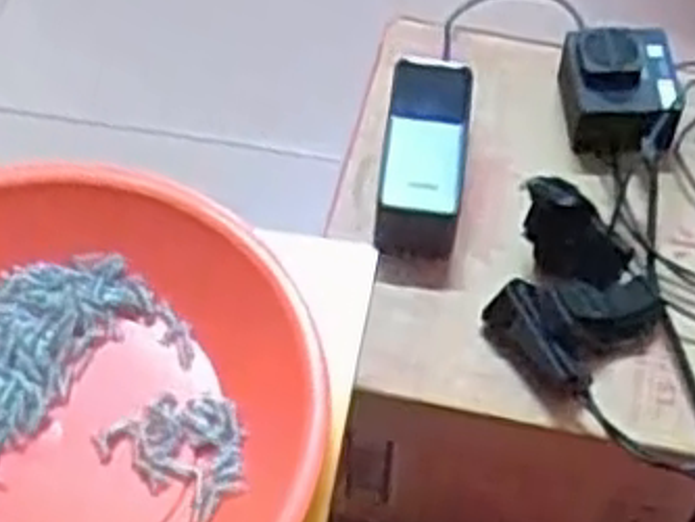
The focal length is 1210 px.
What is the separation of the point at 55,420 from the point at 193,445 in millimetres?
48

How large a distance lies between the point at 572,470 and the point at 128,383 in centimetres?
41.7

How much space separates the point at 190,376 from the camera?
429 mm

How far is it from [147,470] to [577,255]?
42.2 cm

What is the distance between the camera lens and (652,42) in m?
0.843

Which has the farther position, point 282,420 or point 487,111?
point 487,111

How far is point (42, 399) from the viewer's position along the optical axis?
42.2 centimetres

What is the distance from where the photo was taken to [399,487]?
844mm

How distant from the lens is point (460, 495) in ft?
2.734

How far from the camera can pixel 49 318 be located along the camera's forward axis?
0.439 metres

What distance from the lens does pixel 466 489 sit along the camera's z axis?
0.824 m

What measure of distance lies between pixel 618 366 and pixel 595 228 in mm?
90

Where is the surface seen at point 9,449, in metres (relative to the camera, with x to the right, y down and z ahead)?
(-0.113, 0.063, 0.414)

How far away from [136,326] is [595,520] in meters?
0.486

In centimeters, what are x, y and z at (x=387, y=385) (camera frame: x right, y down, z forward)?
(2.4, 7.6, 73.7)

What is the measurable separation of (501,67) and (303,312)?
48.7 centimetres

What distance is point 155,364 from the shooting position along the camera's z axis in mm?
433

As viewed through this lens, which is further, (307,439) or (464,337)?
(464,337)

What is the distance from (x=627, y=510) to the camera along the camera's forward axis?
2.652 ft

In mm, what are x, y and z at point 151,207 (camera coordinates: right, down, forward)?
(-71, -19, 448)

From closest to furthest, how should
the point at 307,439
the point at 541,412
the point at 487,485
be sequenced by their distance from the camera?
the point at 307,439, the point at 541,412, the point at 487,485

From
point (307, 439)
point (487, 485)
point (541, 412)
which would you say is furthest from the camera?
point (487, 485)

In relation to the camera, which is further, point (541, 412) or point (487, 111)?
point (487, 111)
